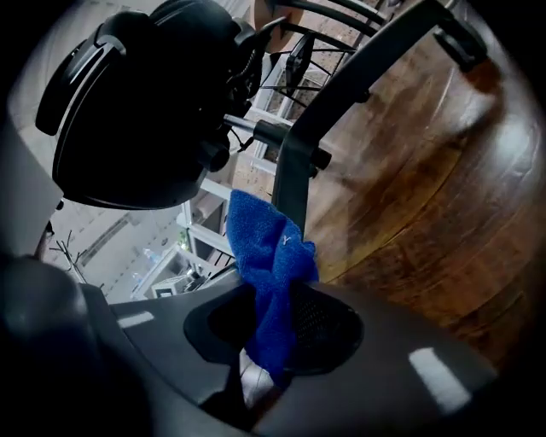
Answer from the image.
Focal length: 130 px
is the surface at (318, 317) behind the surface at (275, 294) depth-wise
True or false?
False
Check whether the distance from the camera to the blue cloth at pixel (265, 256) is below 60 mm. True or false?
False
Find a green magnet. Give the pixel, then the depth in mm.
Not in frame
